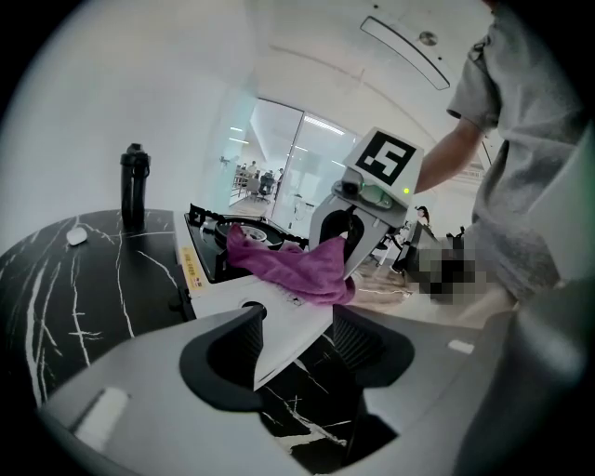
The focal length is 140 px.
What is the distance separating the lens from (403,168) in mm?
119

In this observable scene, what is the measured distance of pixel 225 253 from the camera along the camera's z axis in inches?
5.93

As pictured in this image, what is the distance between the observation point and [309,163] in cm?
272.2

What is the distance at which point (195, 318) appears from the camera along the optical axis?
0.09 m

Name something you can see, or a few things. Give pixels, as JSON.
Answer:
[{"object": "black bottle", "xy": [133, 185]}]

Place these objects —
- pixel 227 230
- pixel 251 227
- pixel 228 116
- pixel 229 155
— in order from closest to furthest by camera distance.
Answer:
pixel 227 230 < pixel 251 227 < pixel 228 116 < pixel 229 155

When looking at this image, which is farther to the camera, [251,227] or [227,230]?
[251,227]

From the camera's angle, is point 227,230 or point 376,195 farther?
point 227,230

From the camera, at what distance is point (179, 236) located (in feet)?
0.58

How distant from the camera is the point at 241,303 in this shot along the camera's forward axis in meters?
0.12

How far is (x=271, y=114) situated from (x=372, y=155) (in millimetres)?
3203

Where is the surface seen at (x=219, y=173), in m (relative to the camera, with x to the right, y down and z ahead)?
(-1.082, -0.928, 1.730)

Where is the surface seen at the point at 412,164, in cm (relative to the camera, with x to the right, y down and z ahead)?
(12.1, -7.9, 11.2)

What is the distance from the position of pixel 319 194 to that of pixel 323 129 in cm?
136.4

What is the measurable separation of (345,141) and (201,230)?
3.22m

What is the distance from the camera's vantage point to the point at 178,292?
105 millimetres

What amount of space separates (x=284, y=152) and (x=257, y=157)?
615 millimetres

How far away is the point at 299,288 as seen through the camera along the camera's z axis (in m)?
0.14
